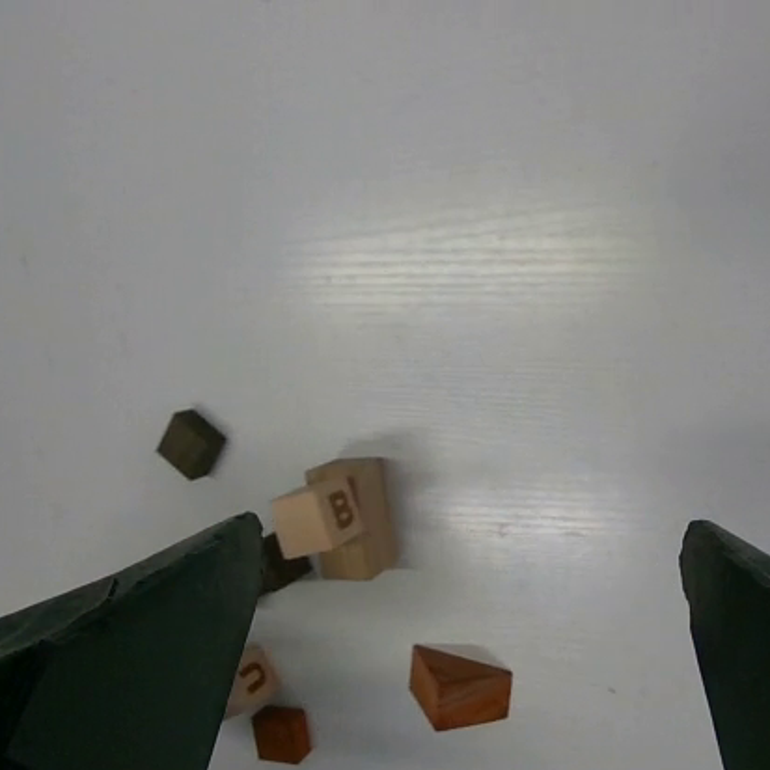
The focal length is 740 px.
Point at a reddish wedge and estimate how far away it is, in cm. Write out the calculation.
Location: (459, 685)
Endpoints: (411, 685), (510, 698)
Size in the image = sqrt((510 - 411)^2 + (698 - 685)^2) = 100 px
Real size ≈ 5.5 cm
Distance from the camera = focal length * real size / size in the image = 740 * 5.5 / 100 = 40.7 cm
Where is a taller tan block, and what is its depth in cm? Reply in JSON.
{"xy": [371, 517], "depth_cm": 38.3}
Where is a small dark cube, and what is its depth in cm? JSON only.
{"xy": [192, 442], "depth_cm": 41.8}
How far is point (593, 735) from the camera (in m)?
0.386
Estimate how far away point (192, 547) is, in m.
0.122
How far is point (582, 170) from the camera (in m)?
0.332
